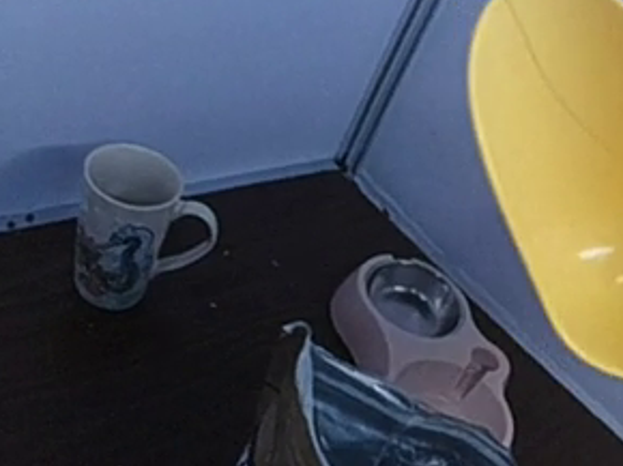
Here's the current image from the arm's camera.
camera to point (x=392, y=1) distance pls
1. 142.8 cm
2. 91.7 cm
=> 2
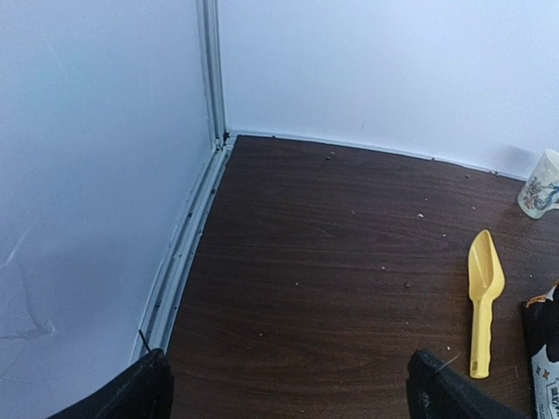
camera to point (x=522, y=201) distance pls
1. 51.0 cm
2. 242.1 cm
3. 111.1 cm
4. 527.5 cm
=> 1
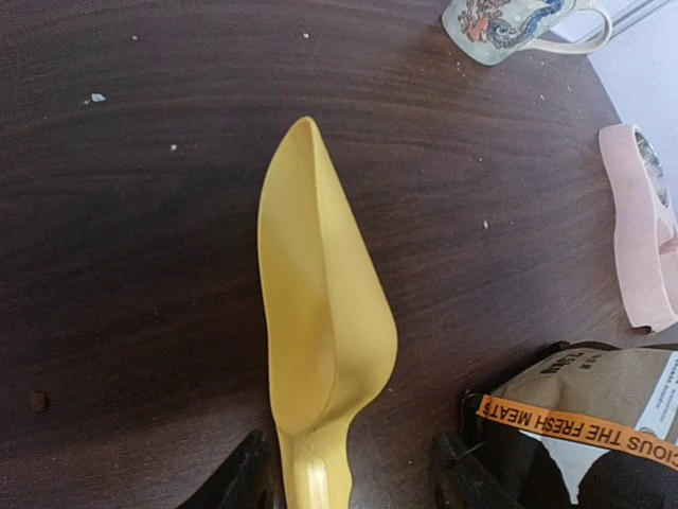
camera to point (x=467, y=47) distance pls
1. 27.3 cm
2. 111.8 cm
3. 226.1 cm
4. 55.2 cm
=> 1
